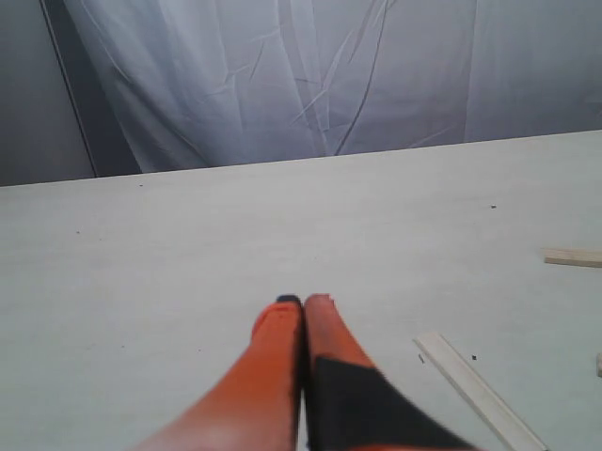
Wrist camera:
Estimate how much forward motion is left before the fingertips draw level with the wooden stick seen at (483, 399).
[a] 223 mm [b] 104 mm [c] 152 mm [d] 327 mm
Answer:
c
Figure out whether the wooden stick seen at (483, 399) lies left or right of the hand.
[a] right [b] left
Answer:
a
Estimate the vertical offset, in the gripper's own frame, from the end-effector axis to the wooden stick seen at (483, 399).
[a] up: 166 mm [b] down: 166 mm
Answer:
b
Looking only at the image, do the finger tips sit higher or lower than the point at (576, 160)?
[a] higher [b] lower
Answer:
b
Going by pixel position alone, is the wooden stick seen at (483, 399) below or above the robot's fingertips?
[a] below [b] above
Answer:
a
